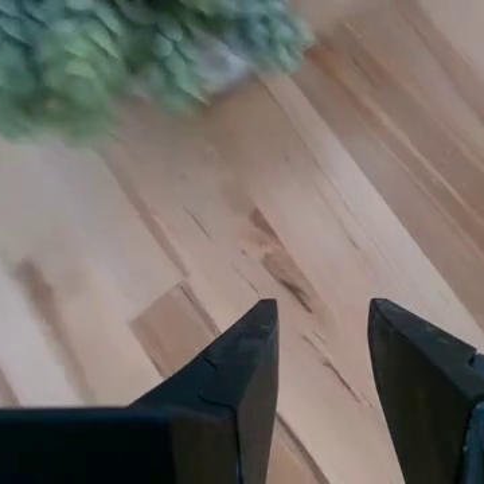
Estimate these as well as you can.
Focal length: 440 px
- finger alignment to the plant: Left by 7 cm, then up by 6 cm.
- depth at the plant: 9 cm.
